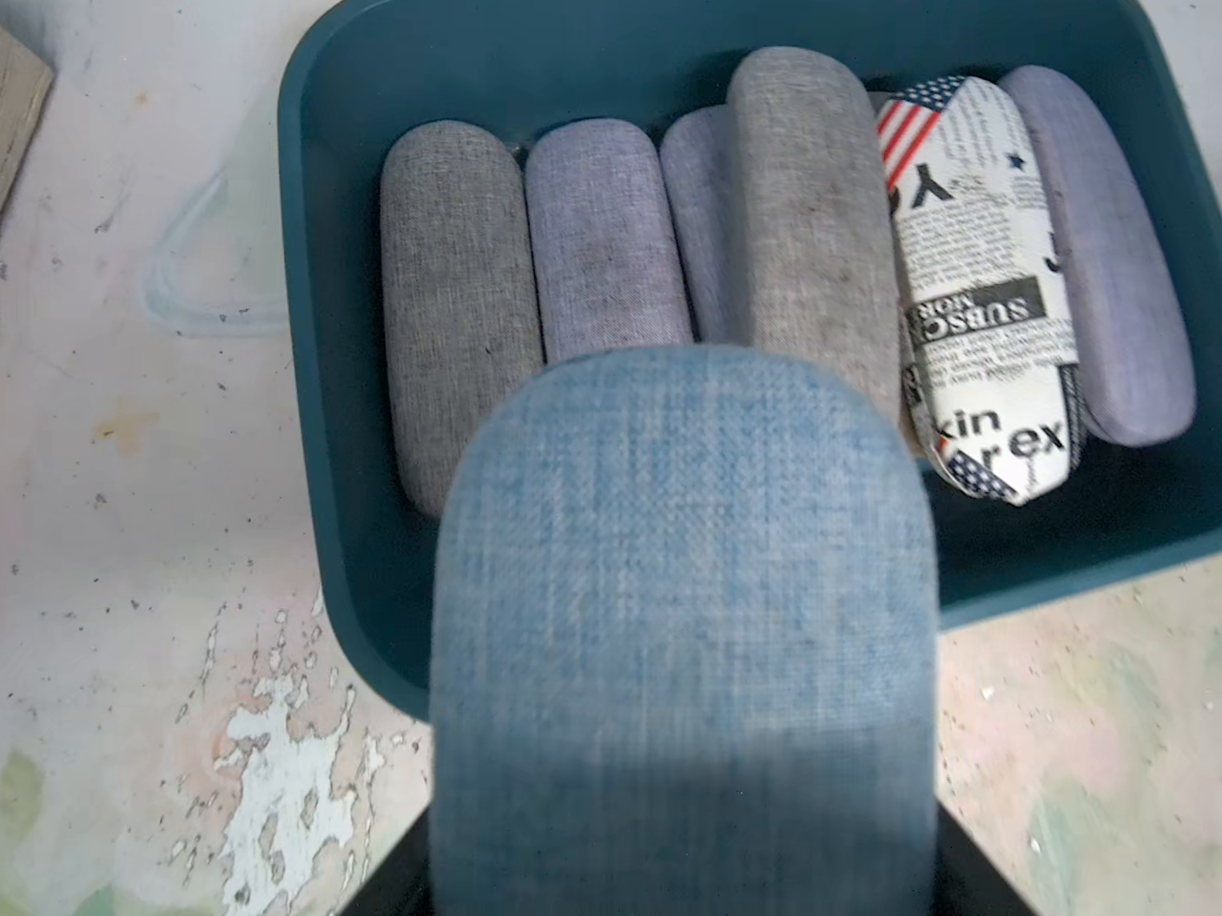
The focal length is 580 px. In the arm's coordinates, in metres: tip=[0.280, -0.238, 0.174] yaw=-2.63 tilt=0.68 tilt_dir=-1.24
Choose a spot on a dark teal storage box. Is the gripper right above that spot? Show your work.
Dark teal storage box: at (518, 53)
Where the gripper would land: (629, 626)
Error right in the image ≈ -0.052 m
Error up in the image ≈ 0.218 m
Image right, in the arm's axes = (cos(yaw), sin(yaw)) = (cos(-2.63), sin(-2.63)) = (-0.872, -0.490)
Image up, in the arm's axes = (-sin(yaw), cos(yaw)) = (0.490, -0.872)
Move = error right · image right + error up · image up = -0.052 · (-0.872, -0.490) + 0.218 · (0.490, -0.872) = (0.152, -0.165) m
New position = tip + move = (0.280, -0.238) + (0.152, -0.165) = (0.432, -0.403) m
Distance to move = √(0.152² + (-0.165)²) = 0.224 m
Lined up (within 0.02 m)? 0.224 ≥ 0.02, so no
